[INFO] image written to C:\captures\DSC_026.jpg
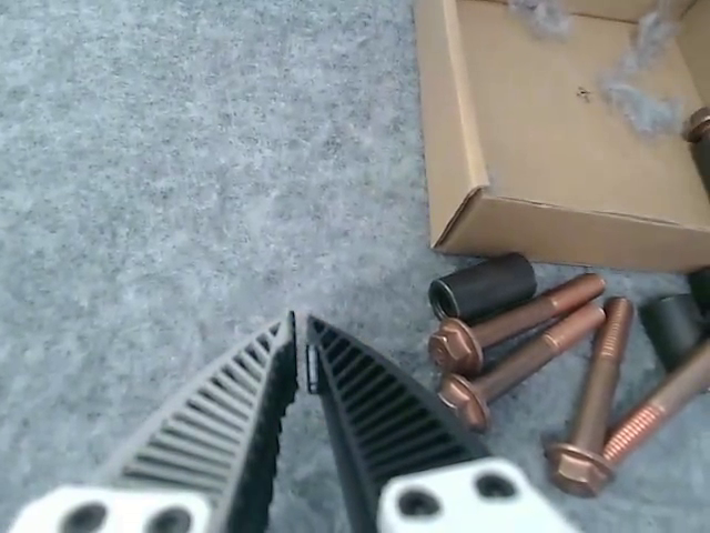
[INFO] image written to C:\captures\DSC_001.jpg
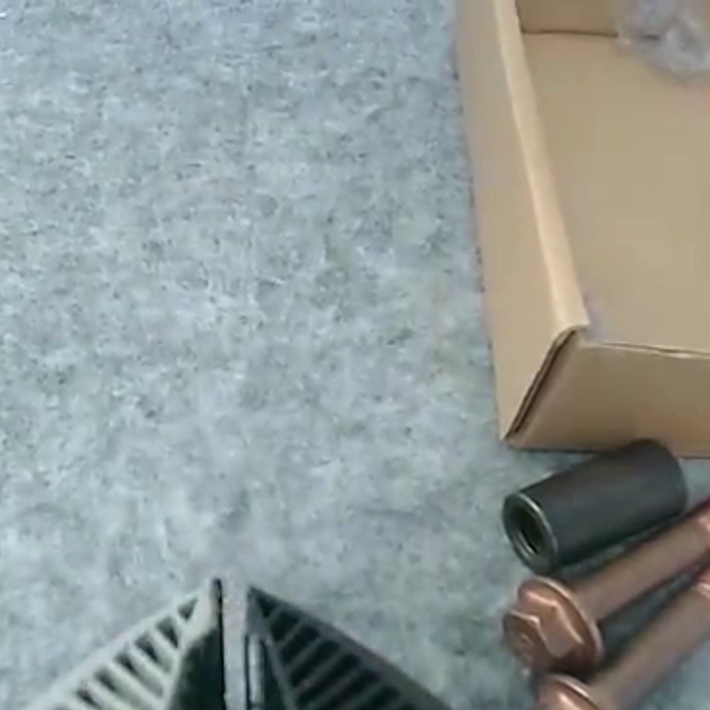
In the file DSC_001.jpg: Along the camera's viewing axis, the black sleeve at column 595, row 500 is 0.178 m out.
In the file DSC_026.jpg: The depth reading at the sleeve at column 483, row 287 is 0.171 m.
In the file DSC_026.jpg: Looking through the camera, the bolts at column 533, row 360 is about 0.169 m away.
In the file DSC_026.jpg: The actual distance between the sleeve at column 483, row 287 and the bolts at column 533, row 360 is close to 0.029 m.
